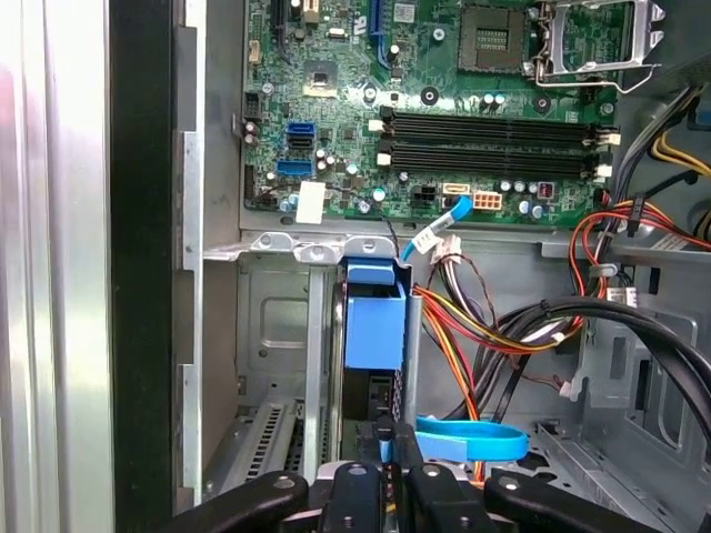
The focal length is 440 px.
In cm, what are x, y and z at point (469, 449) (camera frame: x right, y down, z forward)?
(4.1, 6.4, 15.8)

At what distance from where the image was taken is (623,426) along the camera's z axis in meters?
0.268

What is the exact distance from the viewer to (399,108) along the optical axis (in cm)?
28.5

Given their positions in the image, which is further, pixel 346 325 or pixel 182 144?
pixel 346 325

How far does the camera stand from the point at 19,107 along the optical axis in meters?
0.296

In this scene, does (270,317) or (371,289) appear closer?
(371,289)

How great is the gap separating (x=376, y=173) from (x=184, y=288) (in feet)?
0.569

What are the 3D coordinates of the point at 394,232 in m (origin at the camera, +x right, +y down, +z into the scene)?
(0.027, -0.027, 0.301)

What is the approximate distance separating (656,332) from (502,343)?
0.243 ft

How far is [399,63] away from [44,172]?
9.95 inches

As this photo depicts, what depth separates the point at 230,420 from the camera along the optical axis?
27.7cm

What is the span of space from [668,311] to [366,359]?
184mm

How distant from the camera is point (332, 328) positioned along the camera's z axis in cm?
16.3

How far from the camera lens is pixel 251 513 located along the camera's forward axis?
0.092 meters

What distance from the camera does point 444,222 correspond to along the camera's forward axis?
0.800ft

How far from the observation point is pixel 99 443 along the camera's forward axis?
323mm

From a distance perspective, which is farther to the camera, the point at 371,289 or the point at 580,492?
the point at 580,492

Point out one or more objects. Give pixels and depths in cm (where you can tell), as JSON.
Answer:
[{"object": "disk", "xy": [374, 322], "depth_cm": 15.8}, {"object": "blue ribbon cable", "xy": [472, 439]}]
